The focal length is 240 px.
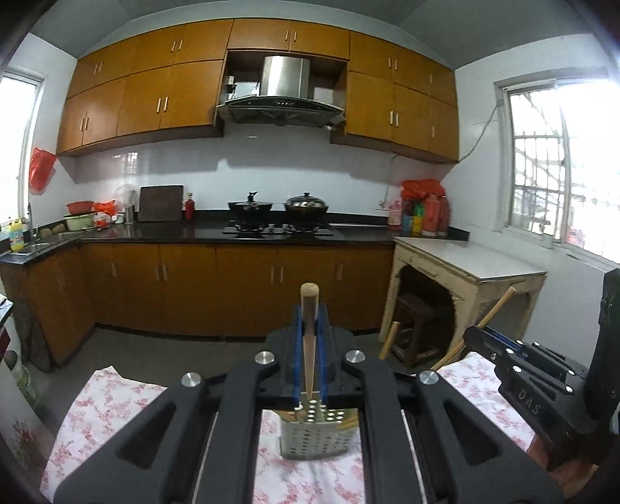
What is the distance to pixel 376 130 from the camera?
5.033 ft

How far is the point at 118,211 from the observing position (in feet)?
5.134

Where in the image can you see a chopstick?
[309, 330]

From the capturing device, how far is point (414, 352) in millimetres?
1310

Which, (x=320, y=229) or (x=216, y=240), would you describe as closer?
(x=216, y=240)

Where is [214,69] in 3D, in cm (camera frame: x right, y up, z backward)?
(-66.3, 128.4, -119.5)

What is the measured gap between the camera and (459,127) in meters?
1.638

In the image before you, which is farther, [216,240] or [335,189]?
[335,189]

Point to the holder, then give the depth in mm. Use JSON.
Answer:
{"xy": [314, 434], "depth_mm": 285}

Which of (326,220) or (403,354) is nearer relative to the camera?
(403,354)

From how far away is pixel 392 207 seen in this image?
2.047 m

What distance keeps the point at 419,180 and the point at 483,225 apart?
2.679ft

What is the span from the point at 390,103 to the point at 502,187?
108.9cm

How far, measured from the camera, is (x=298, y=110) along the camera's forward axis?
137.5cm

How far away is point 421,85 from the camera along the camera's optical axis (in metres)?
1.480

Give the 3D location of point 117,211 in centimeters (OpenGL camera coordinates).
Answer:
(-167.0, 36.7, -156.2)

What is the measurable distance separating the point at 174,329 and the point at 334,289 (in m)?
1.173

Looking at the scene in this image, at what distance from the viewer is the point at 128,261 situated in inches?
48.90

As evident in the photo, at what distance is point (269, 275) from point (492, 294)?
1254 millimetres
